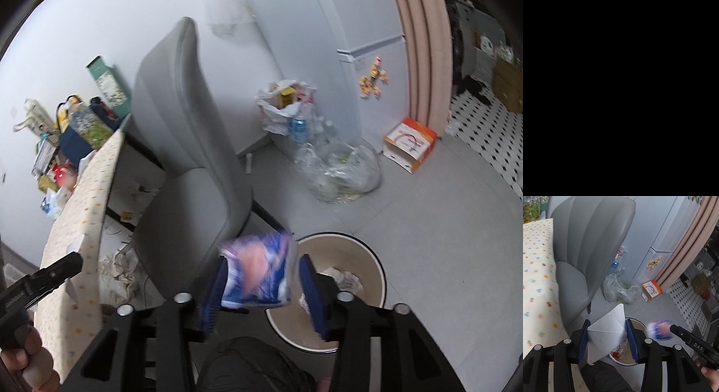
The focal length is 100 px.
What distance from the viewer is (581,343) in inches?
2.89

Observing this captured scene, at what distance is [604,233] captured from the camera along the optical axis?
0.368 metres

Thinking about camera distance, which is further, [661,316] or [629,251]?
[661,316]

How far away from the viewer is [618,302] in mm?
1018

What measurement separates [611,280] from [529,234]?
2.445 ft

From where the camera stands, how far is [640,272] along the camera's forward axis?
37.79 inches

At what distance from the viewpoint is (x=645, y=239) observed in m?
0.777

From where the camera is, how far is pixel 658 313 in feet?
3.850

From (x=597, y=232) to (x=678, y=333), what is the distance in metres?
0.472

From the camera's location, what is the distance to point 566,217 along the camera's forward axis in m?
0.376

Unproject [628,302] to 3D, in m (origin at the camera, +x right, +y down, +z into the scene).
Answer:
(0.074, 0.087, 0.997)

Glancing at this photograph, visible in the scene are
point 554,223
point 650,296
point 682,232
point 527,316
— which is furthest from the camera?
point 650,296

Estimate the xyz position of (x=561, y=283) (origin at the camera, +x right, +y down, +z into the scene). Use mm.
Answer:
(-299, -54, 458)

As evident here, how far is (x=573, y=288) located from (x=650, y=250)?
671 millimetres

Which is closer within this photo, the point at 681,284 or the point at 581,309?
the point at 581,309

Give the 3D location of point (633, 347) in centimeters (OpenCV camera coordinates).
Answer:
(1.2, 4.6, 8.0)

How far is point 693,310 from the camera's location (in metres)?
1.553

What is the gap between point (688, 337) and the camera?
15.8cm

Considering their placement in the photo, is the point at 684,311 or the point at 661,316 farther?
the point at 684,311

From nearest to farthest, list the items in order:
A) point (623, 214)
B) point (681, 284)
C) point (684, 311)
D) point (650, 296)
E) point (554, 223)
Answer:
1. point (623, 214)
2. point (554, 223)
3. point (650, 296)
4. point (684, 311)
5. point (681, 284)

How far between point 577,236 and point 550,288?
44.7 cm

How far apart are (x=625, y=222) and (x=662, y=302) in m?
1.205

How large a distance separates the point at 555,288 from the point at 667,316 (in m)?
1.311
